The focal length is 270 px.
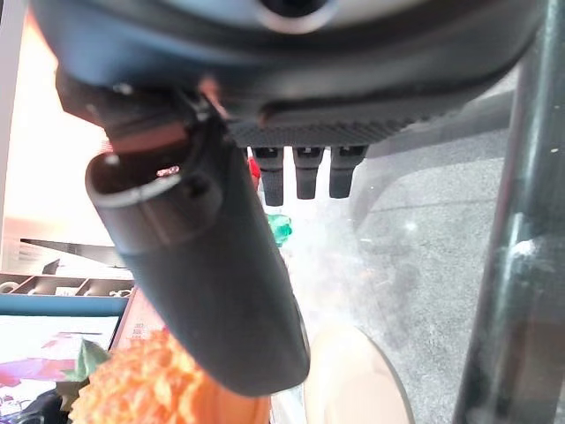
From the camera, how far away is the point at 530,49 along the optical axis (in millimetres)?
176

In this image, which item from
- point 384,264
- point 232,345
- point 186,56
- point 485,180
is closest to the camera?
point 186,56

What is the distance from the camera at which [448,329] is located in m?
0.229

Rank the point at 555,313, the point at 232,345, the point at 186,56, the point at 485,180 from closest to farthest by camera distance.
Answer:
the point at 186,56, the point at 232,345, the point at 555,313, the point at 485,180

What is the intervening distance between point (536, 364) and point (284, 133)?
0.661ft

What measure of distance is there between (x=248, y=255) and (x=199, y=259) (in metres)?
0.011

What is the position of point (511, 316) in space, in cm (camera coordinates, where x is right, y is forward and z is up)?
(14.5, 16.6, -6.1)

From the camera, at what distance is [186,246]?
0.166ft

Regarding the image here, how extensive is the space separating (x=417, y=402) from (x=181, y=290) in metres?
0.281

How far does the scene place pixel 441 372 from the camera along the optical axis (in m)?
0.224

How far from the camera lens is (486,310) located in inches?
7.12

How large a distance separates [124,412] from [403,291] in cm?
25.4

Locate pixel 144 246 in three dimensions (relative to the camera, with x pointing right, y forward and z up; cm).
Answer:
(-2.5, 4.9, -0.5)

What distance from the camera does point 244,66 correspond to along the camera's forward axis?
0.141ft

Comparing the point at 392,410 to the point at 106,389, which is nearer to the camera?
the point at 106,389

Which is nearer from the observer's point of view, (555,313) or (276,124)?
(276,124)

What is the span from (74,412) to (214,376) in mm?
146

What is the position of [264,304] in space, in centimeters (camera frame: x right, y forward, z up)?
(-0.4, 6.6, -2.1)

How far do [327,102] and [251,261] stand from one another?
0.118 feet

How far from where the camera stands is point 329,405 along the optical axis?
30.7cm

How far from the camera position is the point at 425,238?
263mm

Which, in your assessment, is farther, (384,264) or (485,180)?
(384,264)

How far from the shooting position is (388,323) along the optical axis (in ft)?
0.954
